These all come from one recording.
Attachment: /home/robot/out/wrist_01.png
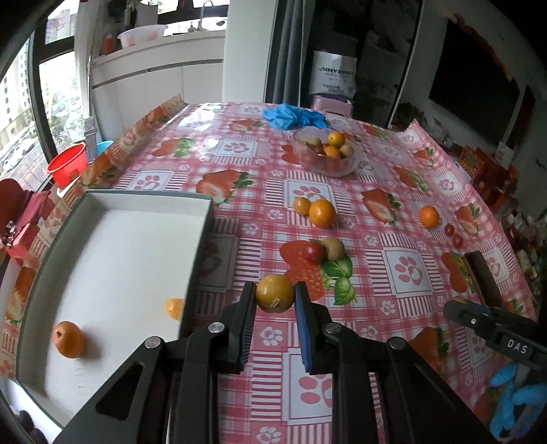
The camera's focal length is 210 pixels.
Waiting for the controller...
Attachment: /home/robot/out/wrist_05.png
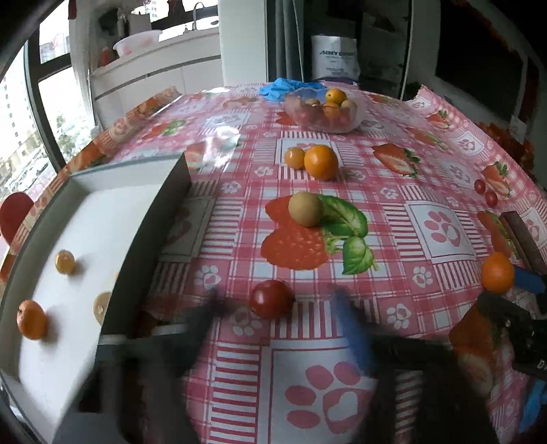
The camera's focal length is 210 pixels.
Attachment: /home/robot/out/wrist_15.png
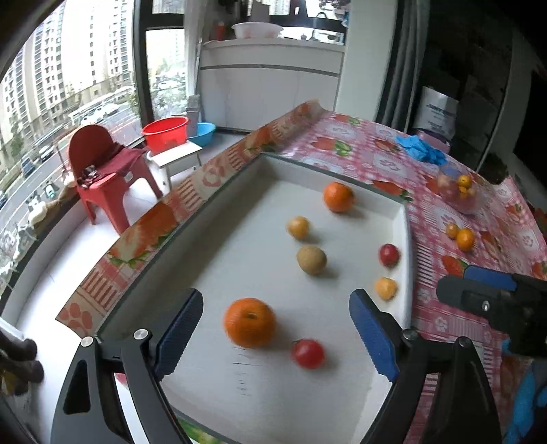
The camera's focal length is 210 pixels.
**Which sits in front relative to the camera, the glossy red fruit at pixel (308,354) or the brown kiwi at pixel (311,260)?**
the glossy red fruit

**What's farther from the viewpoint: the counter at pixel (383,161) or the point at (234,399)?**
the counter at pixel (383,161)

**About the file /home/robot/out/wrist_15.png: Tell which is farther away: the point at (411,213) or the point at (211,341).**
the point at (411,213)

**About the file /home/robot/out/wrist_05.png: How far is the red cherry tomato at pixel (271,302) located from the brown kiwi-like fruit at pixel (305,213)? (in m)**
0.073 m

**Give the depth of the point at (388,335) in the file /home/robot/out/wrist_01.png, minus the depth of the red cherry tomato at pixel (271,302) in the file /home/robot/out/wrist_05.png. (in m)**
0.072 m

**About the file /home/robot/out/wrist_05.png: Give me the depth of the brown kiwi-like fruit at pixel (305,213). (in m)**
0.152 m

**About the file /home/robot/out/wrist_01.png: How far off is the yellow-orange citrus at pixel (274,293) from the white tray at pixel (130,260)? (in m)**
0.182 m

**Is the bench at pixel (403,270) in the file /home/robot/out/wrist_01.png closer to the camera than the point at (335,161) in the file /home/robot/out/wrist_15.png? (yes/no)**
yes

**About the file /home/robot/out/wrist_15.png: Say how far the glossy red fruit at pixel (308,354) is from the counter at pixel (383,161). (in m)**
0.402 m

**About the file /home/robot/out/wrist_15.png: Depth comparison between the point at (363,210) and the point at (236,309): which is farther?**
the point at (363,210)

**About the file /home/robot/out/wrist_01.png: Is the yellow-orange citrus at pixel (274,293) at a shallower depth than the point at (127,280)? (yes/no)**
yes

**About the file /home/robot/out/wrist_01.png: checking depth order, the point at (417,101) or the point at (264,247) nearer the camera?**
the point at (264,247)

